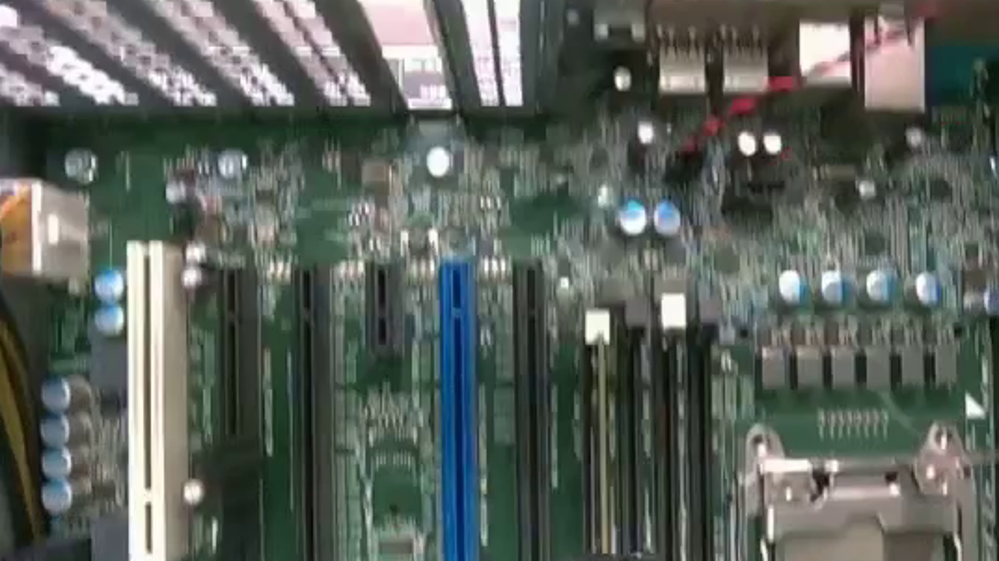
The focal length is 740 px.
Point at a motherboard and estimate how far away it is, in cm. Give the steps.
Position in the image: (383, 371)
Opposite edges: (47, 445), (992, 417)
Size in pixels = √((992 - 47)² + (445 - 417)²) = 945 px
True size ≈ 27.1 cm
Depth = focal length × true size / size in pixels = 740 × 27.1 / 945 = 21.2 cm
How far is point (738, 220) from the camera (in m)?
0.218
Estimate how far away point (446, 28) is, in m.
0.158
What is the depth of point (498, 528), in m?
0.212
